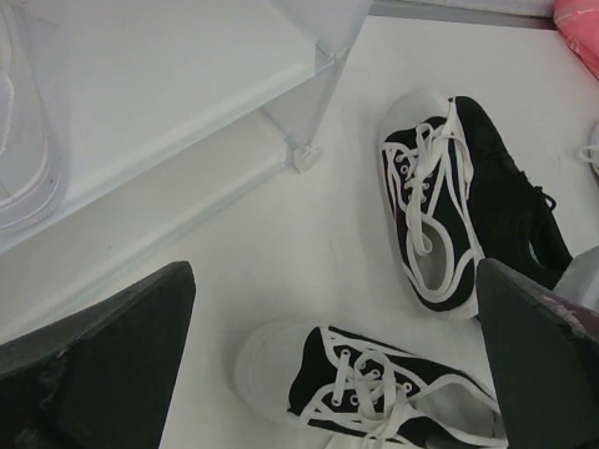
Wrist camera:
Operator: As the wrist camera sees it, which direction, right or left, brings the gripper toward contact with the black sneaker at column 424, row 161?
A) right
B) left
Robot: A
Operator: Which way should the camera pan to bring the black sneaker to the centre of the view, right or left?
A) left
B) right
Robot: B
